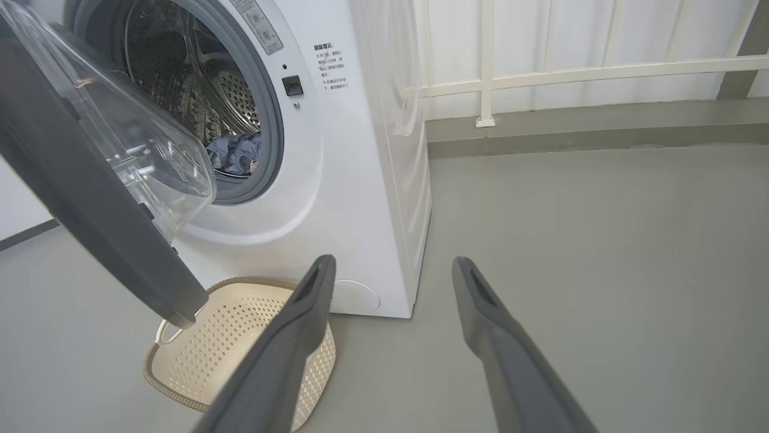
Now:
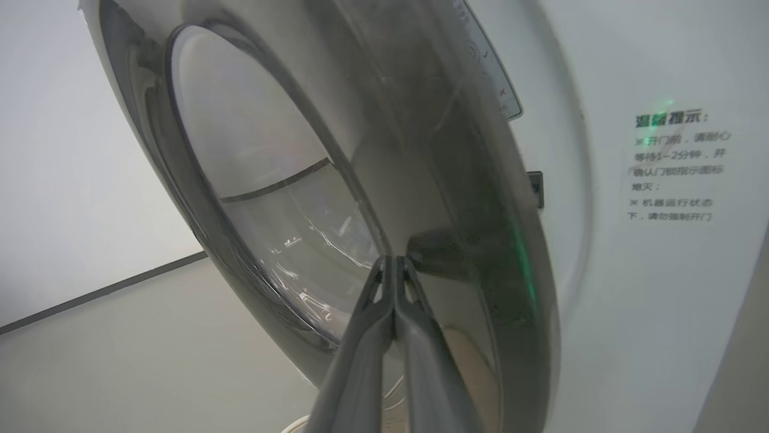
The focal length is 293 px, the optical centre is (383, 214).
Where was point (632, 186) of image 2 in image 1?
[321, 75]
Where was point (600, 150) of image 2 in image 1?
[308, 60]
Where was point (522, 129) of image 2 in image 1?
[287, 55]
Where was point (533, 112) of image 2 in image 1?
[288, 46]
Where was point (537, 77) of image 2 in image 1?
[285, 31]
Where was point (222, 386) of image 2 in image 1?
[104, 328]
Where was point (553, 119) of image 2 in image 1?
[294, 49]
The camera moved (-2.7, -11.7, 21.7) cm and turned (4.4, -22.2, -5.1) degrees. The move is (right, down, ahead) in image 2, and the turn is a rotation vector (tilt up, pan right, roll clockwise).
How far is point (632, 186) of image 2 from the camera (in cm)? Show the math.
In image 1: (321, 75)
Lens distortion: small
Without the rotation = (321, 75) rotated by (-4.4, 22.2, 5.1) degrees = (447, 102)
Disparity in x = 447 - 632 = -185 px
Pixels from centre = 447 - 383 = 64 px
Depth = (focal length × move right - pixels from centre × move ahead) / disparity = (293 × (-2.7) - 64 × 21.7) / (-185) = (-791.1 - 1388.8) / (-185) = -2179.9 / (-185) = 11.8 cm
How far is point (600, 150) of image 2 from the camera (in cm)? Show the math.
In image 1: (308, 60)
Lens distortion: small
Without the rotation = (308, 60) rotated by (-4.4, 22.2, 5.1) degrees = (436, 89)
Disparity in x = 436 - 600 = -164 px
Pixels from centre = 436 - 383 = 53 px
Depth = (focal length × move right - pixels from centre × move ahead) / disparity = (293 × (-2.7) - 53 × 21.7) / (-164) = (-791.1 - 1150.1) / (-164) = -1941.2 / (-164) = 11.8 cm
